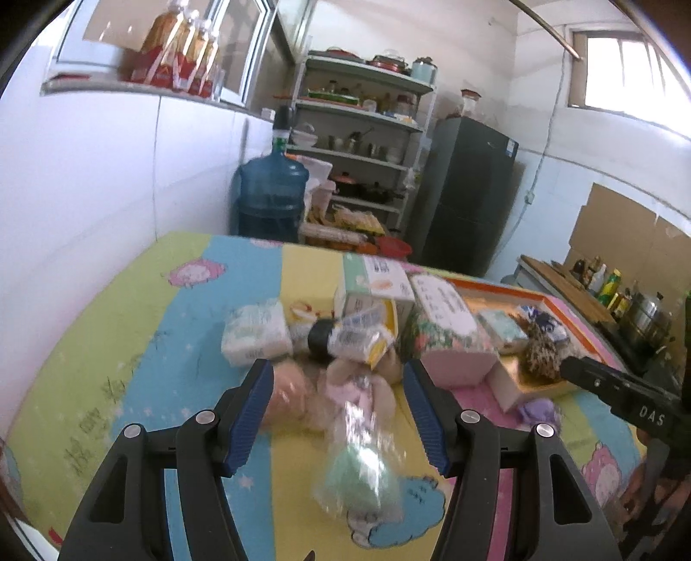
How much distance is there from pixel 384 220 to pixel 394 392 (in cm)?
202.8

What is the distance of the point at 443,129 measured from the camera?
173.7cm

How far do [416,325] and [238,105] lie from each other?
1073 millimetres

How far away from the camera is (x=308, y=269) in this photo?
395 millimetres

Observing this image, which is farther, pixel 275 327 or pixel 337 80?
pixel 337 80

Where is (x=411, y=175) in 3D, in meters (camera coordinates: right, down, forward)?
(0.530, -0.902, 1.812)

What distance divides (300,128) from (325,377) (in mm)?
2217

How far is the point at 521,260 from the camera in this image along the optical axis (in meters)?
1.149

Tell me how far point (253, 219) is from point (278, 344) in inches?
33.82

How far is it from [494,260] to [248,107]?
2.179 m

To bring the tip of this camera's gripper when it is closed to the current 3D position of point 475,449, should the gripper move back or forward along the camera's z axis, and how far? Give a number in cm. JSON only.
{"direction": "back", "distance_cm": 7.2}

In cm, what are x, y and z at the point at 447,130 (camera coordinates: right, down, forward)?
(82.9, -128.9, 166.7)

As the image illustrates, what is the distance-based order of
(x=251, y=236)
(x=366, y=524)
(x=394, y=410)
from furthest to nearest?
1. (x=251, y=236)
2. (x=394, y=410)
3. (x=366, y=524)

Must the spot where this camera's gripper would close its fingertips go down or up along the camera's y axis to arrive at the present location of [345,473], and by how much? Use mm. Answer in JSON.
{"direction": "down", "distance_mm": 63}

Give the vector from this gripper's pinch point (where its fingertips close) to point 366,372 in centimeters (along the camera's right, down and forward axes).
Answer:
(2.1, 2.8, 7.9)

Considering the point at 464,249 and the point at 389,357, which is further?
the point at 464,249

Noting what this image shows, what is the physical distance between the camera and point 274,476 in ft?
0.479

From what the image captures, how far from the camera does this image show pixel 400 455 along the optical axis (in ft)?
0.579

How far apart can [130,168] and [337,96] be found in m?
1.772

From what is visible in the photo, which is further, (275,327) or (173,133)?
(173,133)

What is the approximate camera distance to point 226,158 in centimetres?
70.4

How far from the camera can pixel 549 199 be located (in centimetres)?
143.0

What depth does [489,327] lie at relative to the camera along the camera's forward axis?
31.3cm

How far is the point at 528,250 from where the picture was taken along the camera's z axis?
167.9cm

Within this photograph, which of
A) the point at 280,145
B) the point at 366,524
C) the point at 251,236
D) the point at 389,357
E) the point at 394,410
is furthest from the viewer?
the point at 251,236

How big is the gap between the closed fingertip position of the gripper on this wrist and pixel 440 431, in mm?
68

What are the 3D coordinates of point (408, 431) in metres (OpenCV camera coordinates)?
(0.055, 0.112, 0.195)
